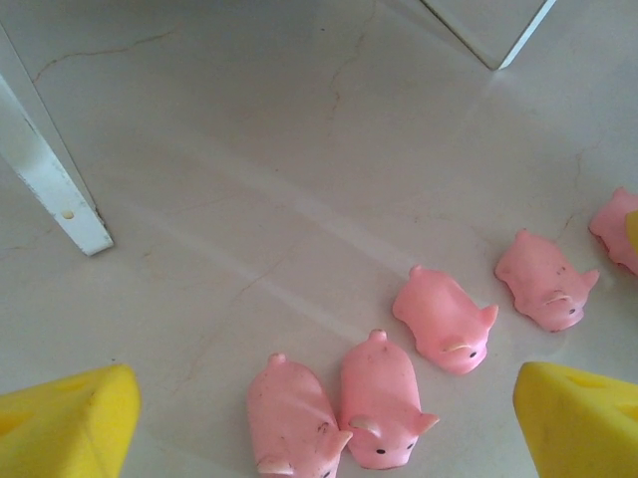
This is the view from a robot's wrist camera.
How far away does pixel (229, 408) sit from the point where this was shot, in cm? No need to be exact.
Depth: 15 centimetres.
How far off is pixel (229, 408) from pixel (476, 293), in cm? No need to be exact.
About 13 centimetres.
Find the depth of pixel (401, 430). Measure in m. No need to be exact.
0.14 metres from the camera.
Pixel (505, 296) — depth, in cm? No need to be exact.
Looks like 20 centimetres.
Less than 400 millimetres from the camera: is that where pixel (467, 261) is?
Yes.
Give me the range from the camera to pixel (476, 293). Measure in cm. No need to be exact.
I'd say 20 centimetres.
